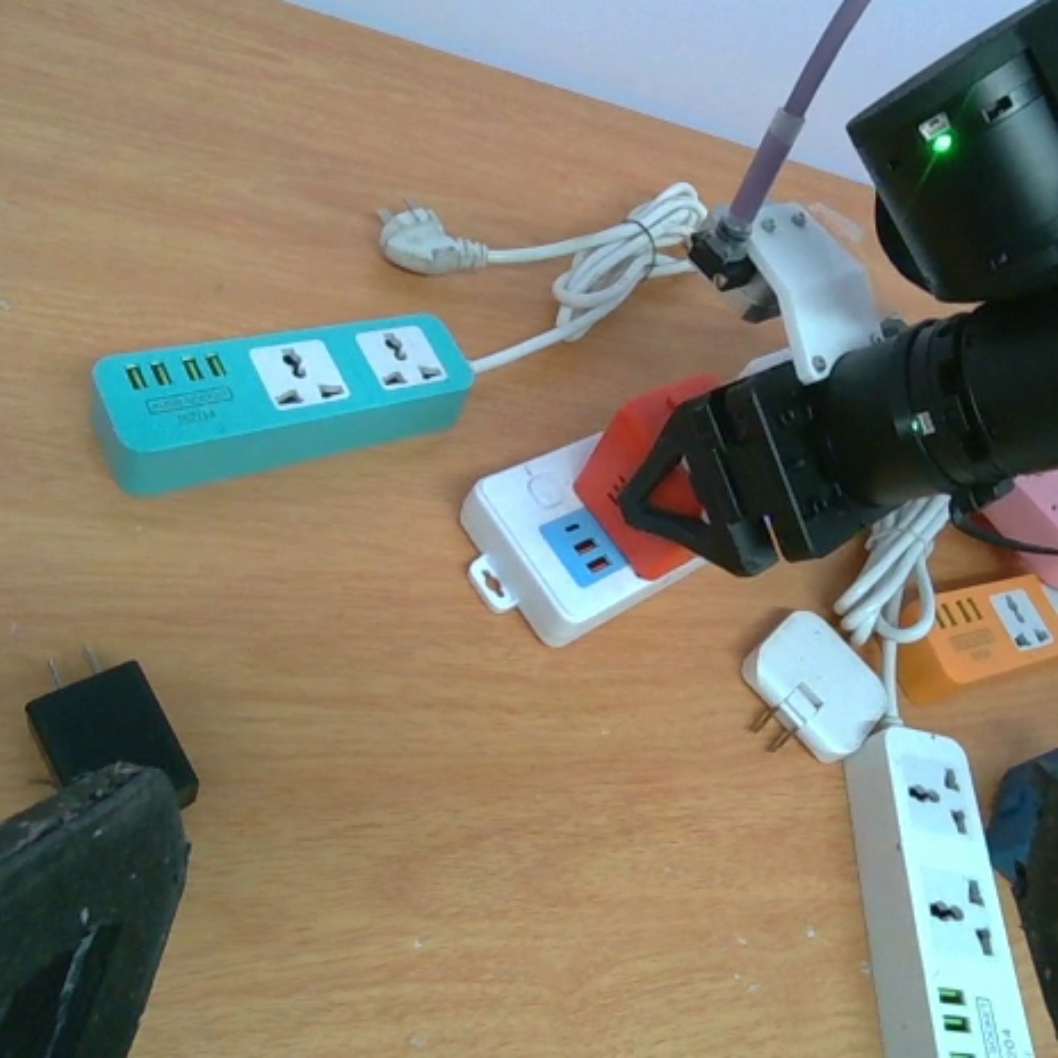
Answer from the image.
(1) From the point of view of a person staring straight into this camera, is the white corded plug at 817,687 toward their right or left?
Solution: left
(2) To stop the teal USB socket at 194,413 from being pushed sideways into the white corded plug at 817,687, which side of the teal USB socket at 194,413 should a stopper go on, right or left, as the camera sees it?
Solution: right
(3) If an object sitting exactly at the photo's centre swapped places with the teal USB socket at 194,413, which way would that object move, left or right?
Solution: left
